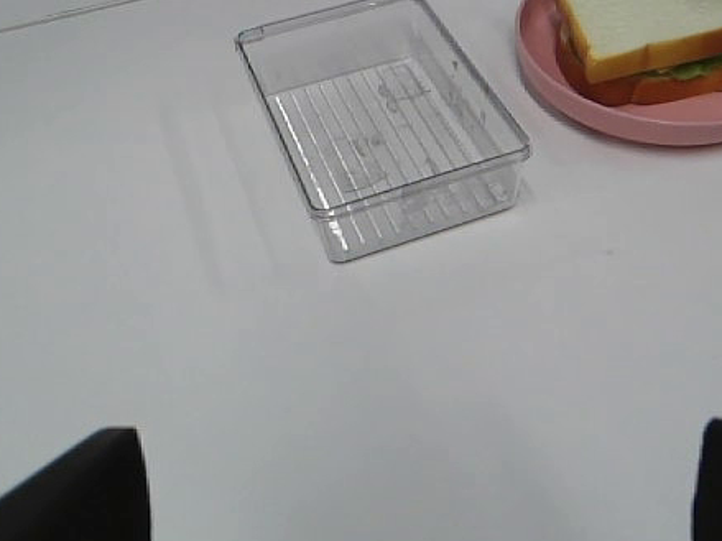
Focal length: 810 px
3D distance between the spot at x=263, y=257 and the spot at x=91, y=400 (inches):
4.8
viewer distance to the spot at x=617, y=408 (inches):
15.6
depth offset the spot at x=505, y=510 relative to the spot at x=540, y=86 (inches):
-6.9
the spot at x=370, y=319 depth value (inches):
17.6
